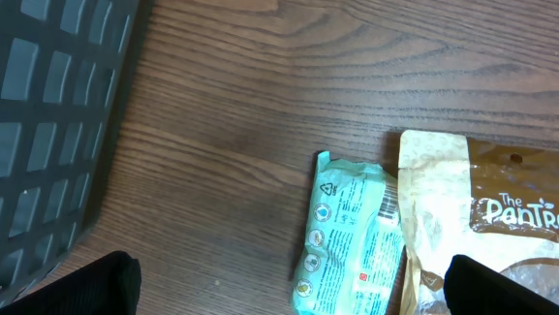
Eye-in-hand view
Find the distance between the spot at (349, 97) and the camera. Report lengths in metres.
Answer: The spot at (349, 97) has a depth from the camera of 0.241 m.
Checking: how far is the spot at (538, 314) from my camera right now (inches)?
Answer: The z-distance from the camera to the spot at (538, 314) is 2.4 in.
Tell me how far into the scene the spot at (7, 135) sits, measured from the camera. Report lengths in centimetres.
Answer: The range from the camera to the spot at (7, 135) is 13.9 cm.
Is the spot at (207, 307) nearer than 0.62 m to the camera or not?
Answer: Yes
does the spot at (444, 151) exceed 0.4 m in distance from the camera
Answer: No
